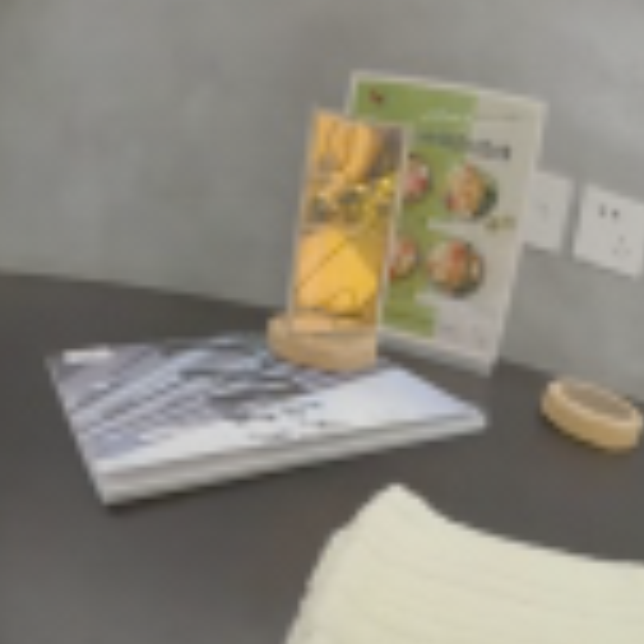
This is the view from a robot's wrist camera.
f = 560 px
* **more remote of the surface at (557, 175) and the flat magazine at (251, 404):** surface at (557, 175)
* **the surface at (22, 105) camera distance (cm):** 78.0
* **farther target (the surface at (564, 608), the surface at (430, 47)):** surface at (430, 47)
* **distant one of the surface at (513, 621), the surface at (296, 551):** surface at (296, 551)
